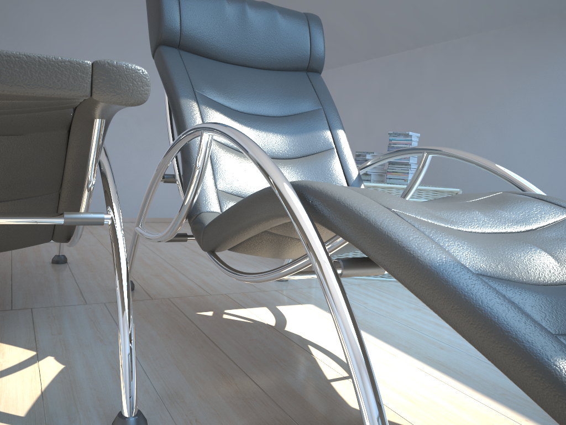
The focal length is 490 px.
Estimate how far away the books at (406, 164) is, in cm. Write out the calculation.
Edge pixels: (403, 131), (400, 184)
True size ≈ 30.2 cm
Size in the image = √((403 - 400)² + (184 - 131)²) = 53 px
Depth = focal length · true size / size in the image = 490 · 30.2 / 53 = 279.2 cm
